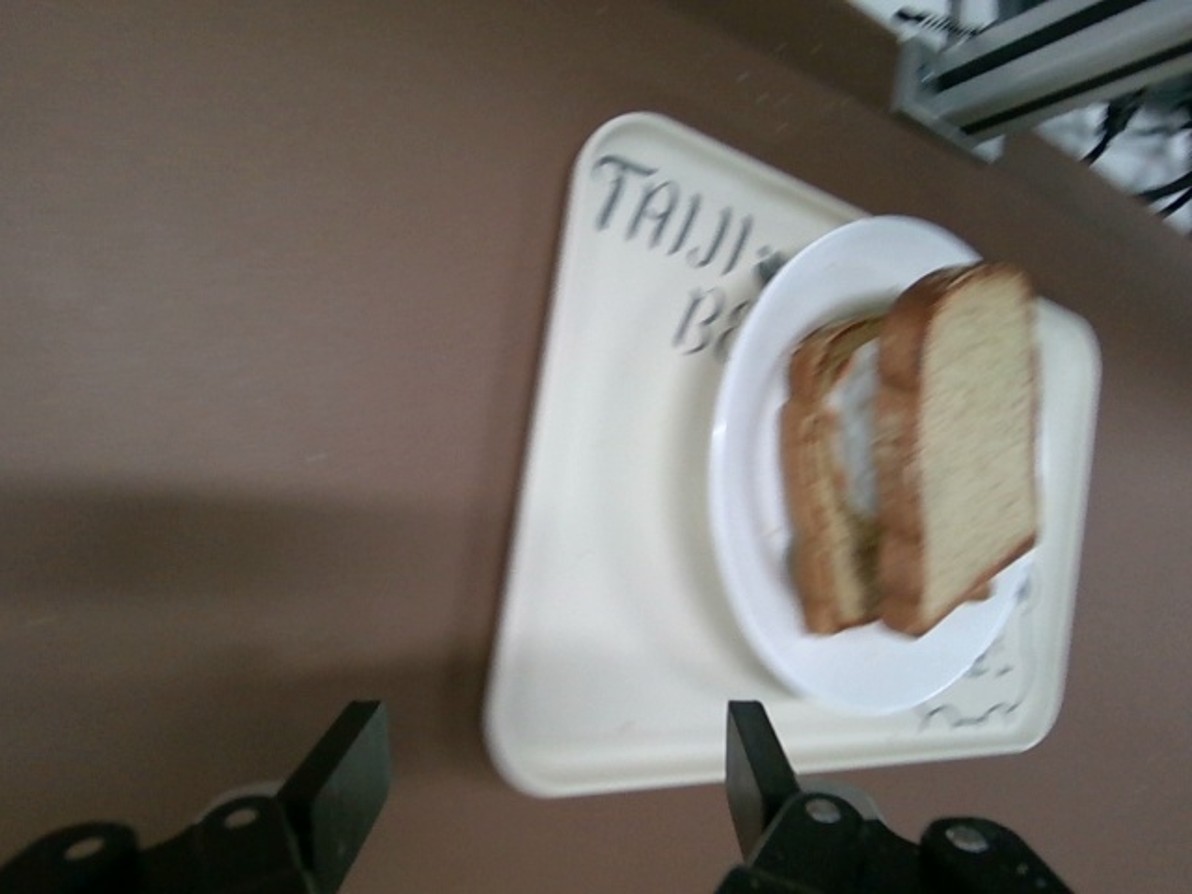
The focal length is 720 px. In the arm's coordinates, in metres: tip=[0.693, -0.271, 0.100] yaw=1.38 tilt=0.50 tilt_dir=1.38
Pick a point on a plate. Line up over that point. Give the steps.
Plate: pixel (870, 669)
Spot straight below the gripper: (432, 612)
Offset right in the picture ≈ 0.218 m
Offset up in the picture ≈ -0.065 m
Picture right, in the arm's axes = (cos(yaw), sin(yaw)) = (cos(1.38), sin(1.38)) = (0.190, 0.982)
Picture up, in the arm's axes = (-sin(yaw), cos(yaw)) = (-0.982, 0.190)
Move = offset right * picture right + offset up * picture up = 0.218 * (0.190, 0.982) + (-0.065) * (-0.982, 0.190) = (0.105, 0.202) m
New position = tip + move = (0.693, -0.271) + (0.105, 0.202) = (0.798, -0.069) m
Distance to move = sqrt(0.105^2 + 0.202^2) = 0.228 m
Lined up already (within 0.02 m)? 0.228 >= 0.02, so no
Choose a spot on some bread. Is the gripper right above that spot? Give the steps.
Bread: pixel (954, 446)
Spot straight below the gripper: (432, 612)
Offset right in the picture ≈ 0.197 m
Offset up in the picture ≈ 0.052 m
Picture right, in the arm's axes = (cos(yaw), sin(yaw)) = (cos(1.38), sin(1.38)) = (0.190, 0.982)
Picture up, in the arm's axes = (-sin(yaw), cos(yaw)) = (-0.982, 0.190)
Move = offset right * picture right + offset up * picture up = 0.197 * (0.190, 0.982) + 0.052 * (-0.982, 0.190) = (-0.014, 0.203) m
New position = tip + move = (0.693, -0.271) + (-0.014, 0.203) = (0.679, -0.068) m
Distance to move = sqrt((-0.014)^2 + 0.203^2) = 0.203 m
Lined up (within 0.02 m)? 0.203 >= 0.02, so no
